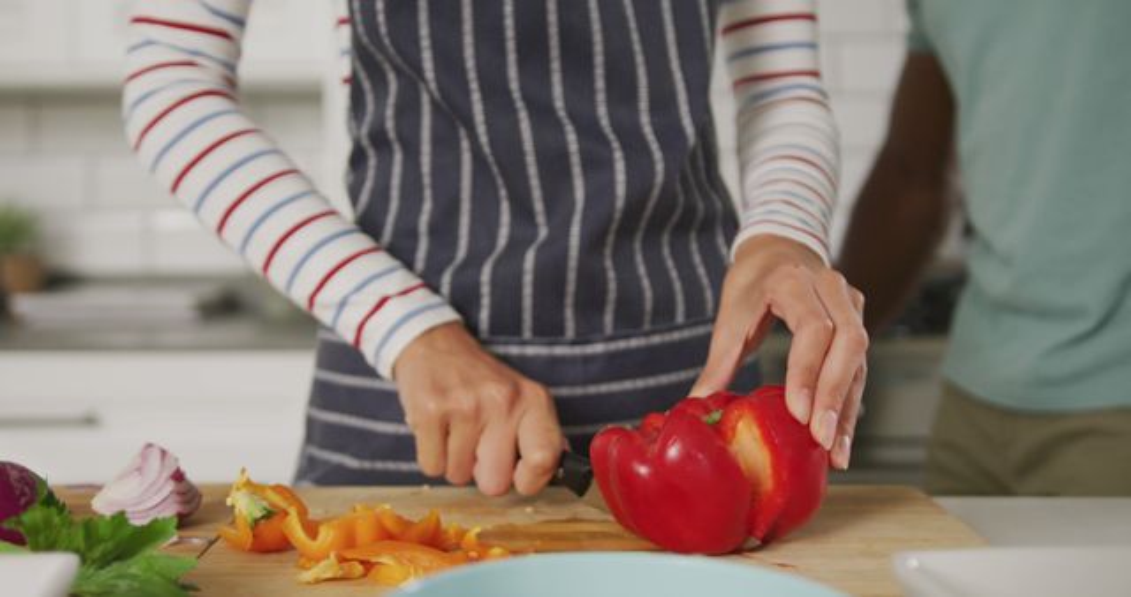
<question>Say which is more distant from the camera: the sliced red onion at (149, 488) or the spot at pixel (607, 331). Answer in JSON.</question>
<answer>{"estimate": "spot at pixel (607, 331)"}</answer>
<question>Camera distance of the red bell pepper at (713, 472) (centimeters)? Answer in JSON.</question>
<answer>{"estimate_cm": 84.2}</answer>
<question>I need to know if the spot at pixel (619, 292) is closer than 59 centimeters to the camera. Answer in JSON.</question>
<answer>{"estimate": false}</answer>
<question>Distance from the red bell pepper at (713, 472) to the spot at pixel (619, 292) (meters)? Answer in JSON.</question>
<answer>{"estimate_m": 0.175}</answer>
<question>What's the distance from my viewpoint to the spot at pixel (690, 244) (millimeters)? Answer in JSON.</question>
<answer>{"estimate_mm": 1023}</answer>
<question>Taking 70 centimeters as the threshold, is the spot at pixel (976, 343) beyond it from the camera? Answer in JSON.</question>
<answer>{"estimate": true}</answer>
